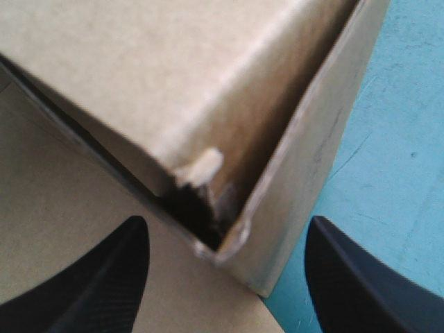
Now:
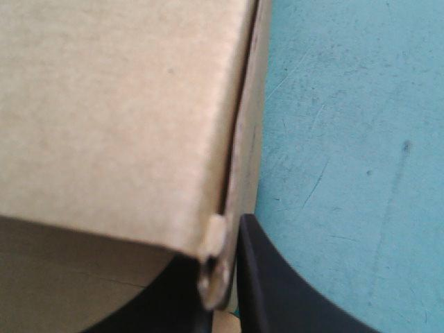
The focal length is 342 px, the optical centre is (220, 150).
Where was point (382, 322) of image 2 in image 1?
hidden
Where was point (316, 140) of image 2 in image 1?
[360, 111]
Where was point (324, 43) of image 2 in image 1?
[388, 12]
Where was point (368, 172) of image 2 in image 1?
[413, 154]
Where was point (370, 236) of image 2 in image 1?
[401, 221]
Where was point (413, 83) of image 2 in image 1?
out of view
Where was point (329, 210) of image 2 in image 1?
[359, 186]
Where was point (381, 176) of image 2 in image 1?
[427, 161]
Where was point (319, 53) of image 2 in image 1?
[381, 22]
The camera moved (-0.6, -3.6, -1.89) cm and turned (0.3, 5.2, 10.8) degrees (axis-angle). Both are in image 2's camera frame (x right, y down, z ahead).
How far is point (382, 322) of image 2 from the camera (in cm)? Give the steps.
In image 1: hidden, so can't triangulate
Depth ≈ 23.1 cm
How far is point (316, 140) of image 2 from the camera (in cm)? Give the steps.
In image 1: (360, 111)
Lens distortion: small
With the camera's turn undone = (360, 111) rotated by (-0.3, -5.2, -10.8) degrees = (316, 92)
Shift in y = 92 - 140 = -48 px
Pixels from centre = 92 - 150 = -58 px
Depth = (focal length · move down - pixels from centre · move ahead) / shift = (342 · (-3.6) - (-58) · (-1.89)) / (-48) = (-1231.2 - 109.62) / (-48) = -1340.82 / (-48) = 27.9 cm
